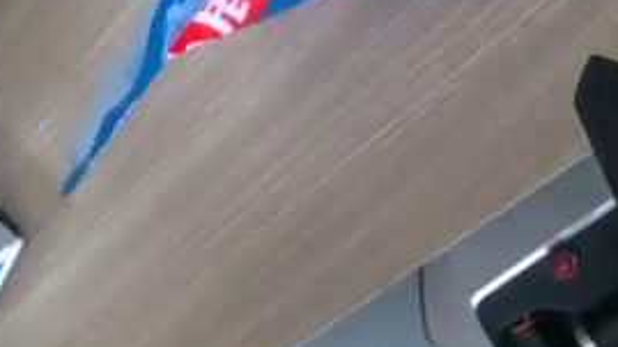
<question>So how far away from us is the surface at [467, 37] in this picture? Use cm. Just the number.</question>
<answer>33.2</answer>
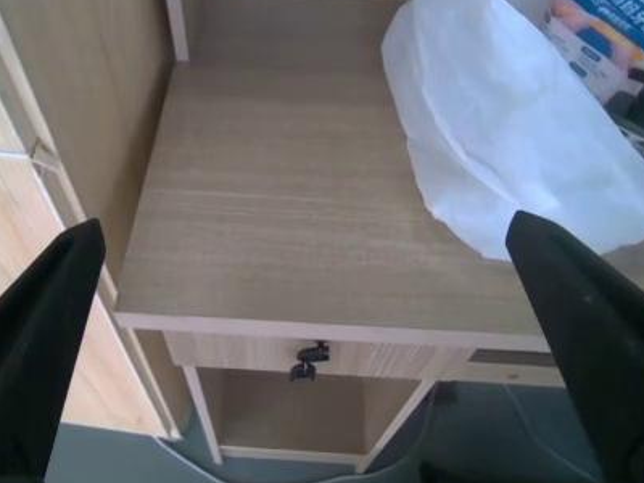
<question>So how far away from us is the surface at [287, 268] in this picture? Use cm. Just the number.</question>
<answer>44.6</answer>
